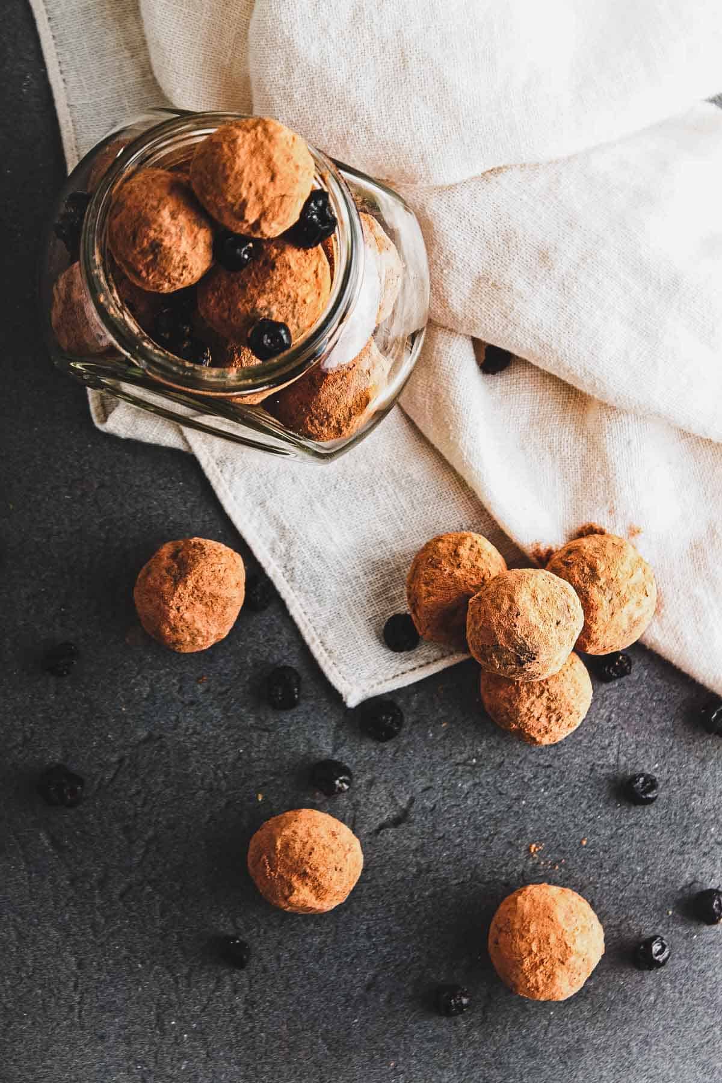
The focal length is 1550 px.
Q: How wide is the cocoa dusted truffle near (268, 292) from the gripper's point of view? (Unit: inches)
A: 1.2
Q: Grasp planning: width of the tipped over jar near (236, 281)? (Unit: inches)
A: 3.5
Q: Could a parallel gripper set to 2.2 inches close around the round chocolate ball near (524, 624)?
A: Yes
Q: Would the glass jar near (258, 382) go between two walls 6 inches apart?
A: Yes
